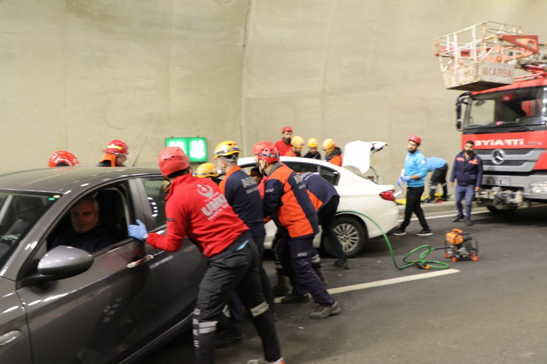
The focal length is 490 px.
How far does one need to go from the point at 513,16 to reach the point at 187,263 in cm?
1685

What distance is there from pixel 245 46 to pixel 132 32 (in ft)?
9.47

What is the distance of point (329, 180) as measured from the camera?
24.4ft

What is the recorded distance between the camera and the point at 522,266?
675cm

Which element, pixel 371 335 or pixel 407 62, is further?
pixel 407 62

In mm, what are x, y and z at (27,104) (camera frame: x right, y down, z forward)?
(-4949, -1562, 9675)

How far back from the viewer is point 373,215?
7450 millimetres

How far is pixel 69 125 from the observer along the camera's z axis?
10.2 metres

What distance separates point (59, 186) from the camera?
322cm

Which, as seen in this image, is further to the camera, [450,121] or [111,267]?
[450,121]

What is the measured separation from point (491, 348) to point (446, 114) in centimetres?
1289

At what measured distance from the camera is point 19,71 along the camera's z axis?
31.4 feet

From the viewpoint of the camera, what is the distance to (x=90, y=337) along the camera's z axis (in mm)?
2924

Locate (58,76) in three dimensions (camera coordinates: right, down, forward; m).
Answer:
(-4.48, -2.20, 10.00)

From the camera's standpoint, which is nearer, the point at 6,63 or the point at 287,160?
the point at 287,160

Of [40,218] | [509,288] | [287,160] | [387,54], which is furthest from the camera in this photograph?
[387,54]

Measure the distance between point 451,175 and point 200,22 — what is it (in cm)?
667

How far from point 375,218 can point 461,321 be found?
2.80 meters

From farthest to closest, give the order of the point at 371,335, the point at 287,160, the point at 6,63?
the point at 6,63
the point at 287,160
the point at 371,335

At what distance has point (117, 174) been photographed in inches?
145

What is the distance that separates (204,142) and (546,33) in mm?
14159

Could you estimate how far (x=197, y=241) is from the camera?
11.3ft

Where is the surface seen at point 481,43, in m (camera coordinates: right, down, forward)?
(4.29, -2.88, 10.00)
